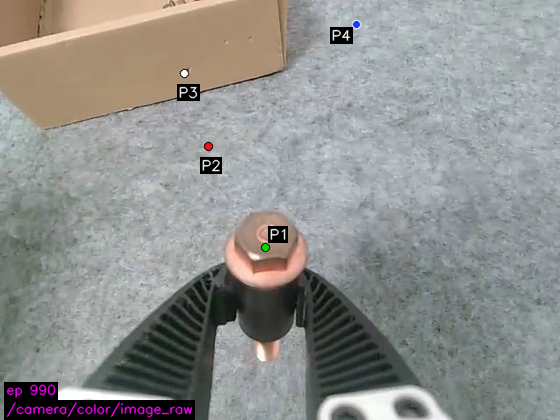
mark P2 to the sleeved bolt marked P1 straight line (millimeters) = 178
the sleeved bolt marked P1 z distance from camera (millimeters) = 110
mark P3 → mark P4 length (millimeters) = 144
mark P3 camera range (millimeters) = 274
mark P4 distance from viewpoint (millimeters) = 316
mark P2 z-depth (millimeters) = 275
